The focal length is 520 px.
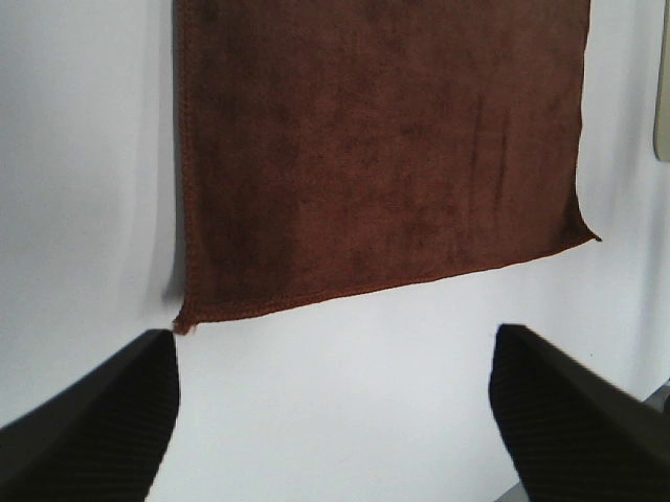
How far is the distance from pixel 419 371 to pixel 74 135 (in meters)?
0.205

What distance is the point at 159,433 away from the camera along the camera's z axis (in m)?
0.108

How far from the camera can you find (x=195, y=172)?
173 millimetres

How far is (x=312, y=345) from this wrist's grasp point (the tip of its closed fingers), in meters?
0.103

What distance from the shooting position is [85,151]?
0.497ft

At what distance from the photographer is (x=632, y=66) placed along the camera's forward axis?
436mm

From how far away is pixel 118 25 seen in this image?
0.506 feet

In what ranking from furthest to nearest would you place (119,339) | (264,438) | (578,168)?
(578,168), (264,438), (119,339)

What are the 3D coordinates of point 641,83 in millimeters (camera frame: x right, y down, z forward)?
(268, -126, 454)

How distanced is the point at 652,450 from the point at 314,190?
0.155 meters

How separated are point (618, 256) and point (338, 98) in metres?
0.369

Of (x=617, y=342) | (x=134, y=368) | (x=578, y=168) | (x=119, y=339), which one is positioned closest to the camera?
(x=134, y=368)

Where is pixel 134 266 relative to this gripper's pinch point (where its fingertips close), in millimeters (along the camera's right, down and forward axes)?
(-63, -20, 44)

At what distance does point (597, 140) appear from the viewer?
15.99 inches

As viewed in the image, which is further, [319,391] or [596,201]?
[596,201]

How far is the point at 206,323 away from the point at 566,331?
32.4cm

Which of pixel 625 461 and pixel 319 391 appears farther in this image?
pixel 319 391

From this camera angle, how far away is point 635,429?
0.076 meters

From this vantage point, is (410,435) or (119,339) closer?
(119,339)

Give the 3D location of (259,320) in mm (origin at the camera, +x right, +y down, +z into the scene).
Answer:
(-29, 36, 201)

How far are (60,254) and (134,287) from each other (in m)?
0.025

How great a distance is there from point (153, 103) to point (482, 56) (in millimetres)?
186

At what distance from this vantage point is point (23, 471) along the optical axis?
6.6 cm

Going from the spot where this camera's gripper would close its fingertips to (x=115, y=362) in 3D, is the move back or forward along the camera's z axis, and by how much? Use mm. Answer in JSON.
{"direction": "back", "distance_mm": 22}

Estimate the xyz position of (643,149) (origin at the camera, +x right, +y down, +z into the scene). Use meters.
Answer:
(0.285, -0.073, 0.480)

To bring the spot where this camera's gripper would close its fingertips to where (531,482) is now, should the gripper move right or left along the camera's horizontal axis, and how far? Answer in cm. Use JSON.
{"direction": "right", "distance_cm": 3.9}

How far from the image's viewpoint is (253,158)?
188mm
